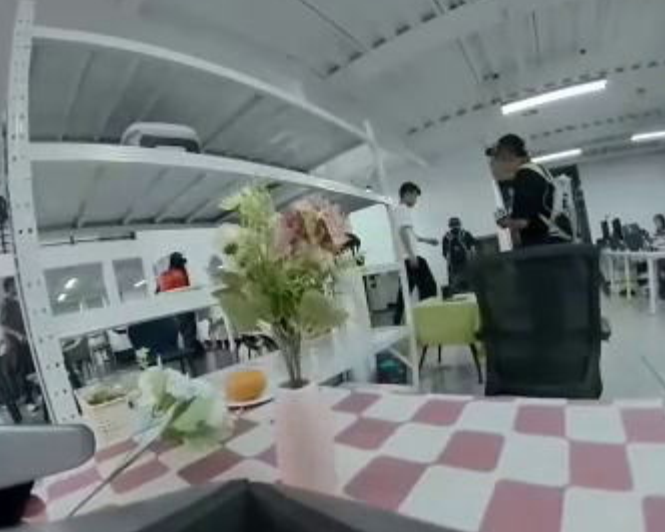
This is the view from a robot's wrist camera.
Q: What's the depth to pixel x=93, y=501? Reply in plain English.
A: 0.23m.
Q: Under 0.21m from the camera, pixel x=377, y=395? True or false?
A: False
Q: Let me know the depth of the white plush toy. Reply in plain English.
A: This image doesn't seem to have a white plush toy in it.
Q: Looking at this photo, what's the depth of the vase? Reply in plain English.
A: Roughly 0.24m from the viewpoint.
